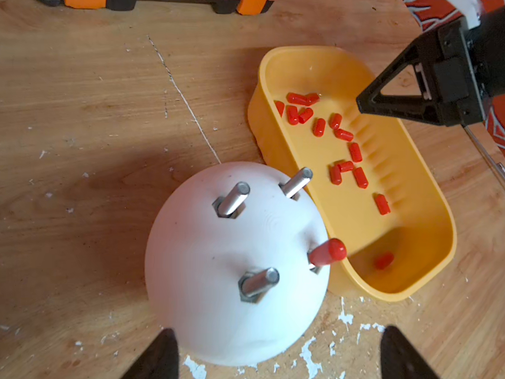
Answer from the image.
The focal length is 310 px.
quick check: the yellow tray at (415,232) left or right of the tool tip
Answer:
right
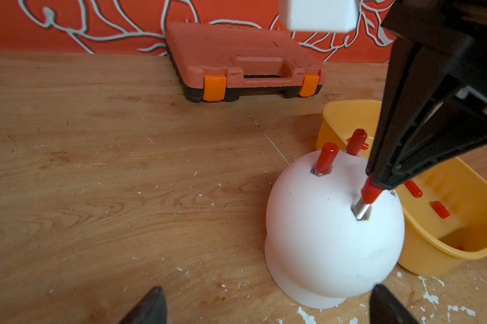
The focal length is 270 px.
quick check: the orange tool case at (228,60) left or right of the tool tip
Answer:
left
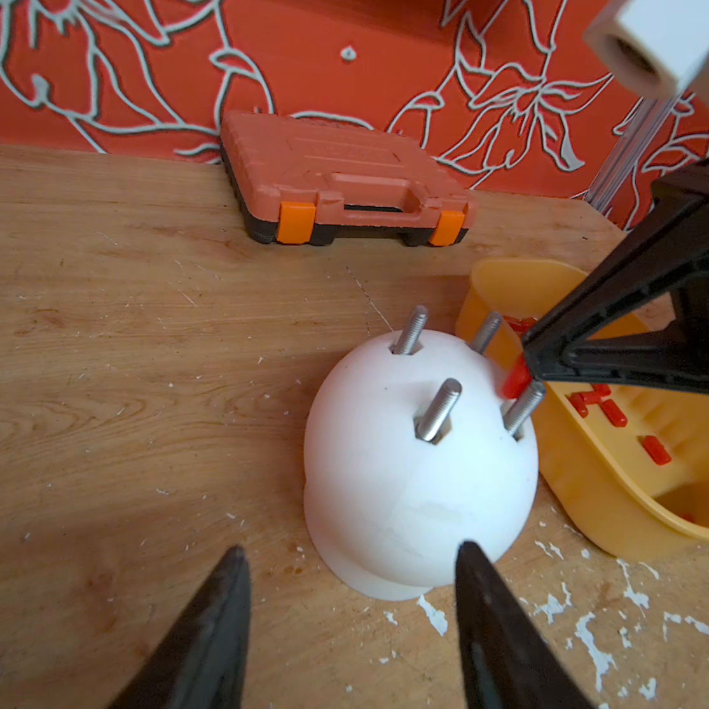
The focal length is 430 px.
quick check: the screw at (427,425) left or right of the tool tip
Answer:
right
